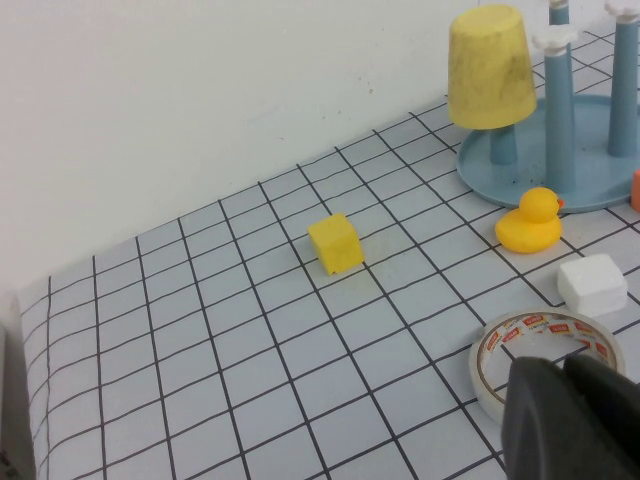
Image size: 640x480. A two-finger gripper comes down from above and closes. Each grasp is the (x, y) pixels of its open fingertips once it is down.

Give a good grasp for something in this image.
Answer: [[309, 266], [366, 239]]

